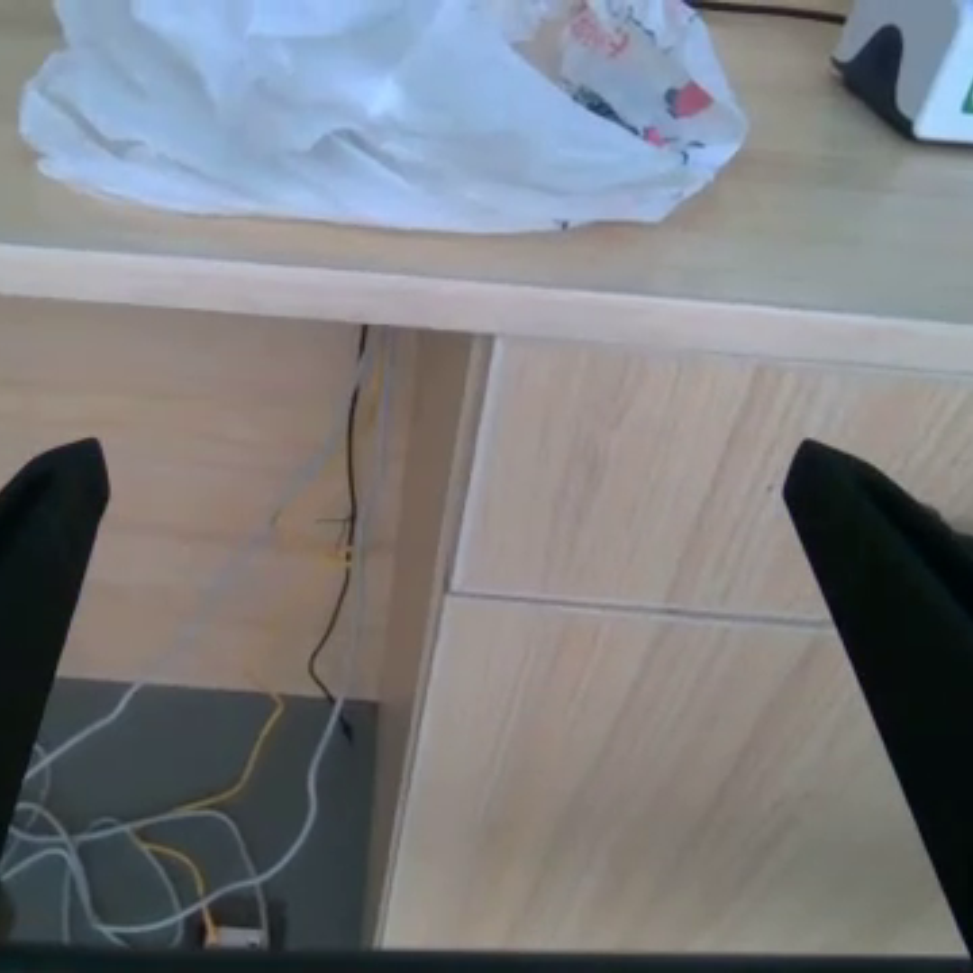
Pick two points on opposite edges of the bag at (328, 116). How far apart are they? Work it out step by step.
Actual size ≈ 27.7 cm
Endpoints: (20, 116), (744, 116)
Size in pixels = 744 - 20 = 724 px
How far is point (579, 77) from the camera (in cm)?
42.9
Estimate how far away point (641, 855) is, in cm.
55.0
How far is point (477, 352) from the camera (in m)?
0.312
